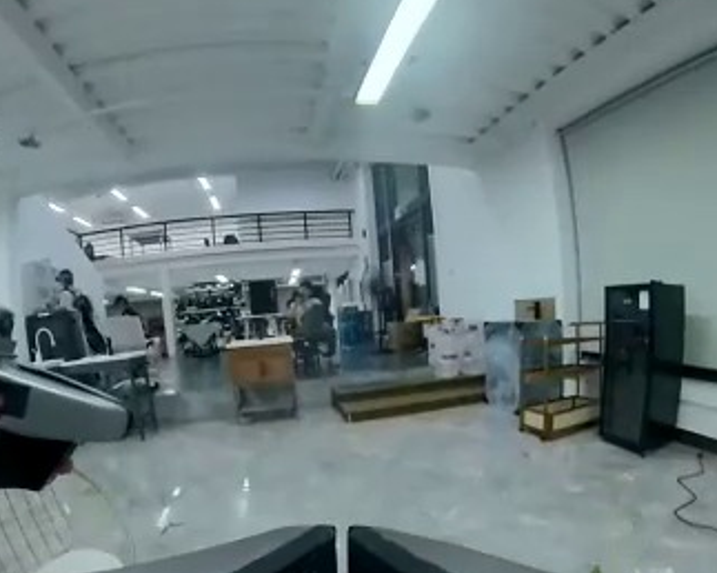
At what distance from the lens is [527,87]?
2.95m

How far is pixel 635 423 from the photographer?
1.70m

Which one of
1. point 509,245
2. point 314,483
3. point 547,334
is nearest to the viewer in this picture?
point 314,483

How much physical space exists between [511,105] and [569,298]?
2031 mm

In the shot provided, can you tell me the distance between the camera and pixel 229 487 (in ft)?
5.61

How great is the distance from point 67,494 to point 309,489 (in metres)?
1.70

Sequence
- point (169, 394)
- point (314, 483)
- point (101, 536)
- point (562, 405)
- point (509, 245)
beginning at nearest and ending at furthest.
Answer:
point (101, 536) → point (314, 483) → point (562, 405) → point (169, 394) → point (509, 245)

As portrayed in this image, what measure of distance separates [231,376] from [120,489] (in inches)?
57.78

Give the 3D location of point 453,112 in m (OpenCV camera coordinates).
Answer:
(0.992, -1.859, 3.465)

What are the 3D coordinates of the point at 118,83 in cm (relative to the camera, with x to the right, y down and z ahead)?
(-186.8, -174.7, 228.1)

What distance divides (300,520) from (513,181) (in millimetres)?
3782

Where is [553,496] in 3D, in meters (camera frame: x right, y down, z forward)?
(1.022, 1.011, 1.358)

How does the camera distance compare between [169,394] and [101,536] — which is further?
[169,394]

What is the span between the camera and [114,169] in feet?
10.55

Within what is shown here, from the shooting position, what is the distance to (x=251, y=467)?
1993 mm

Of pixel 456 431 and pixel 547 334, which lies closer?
pixel 456 431

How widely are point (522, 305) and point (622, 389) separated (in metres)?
1.58

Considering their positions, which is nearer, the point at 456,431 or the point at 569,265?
the point at 456,431

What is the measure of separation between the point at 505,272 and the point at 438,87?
6.750 feet

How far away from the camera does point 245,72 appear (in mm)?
2580

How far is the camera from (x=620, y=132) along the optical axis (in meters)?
2.45

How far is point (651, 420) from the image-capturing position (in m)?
1.65

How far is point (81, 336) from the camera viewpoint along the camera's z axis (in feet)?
10.63
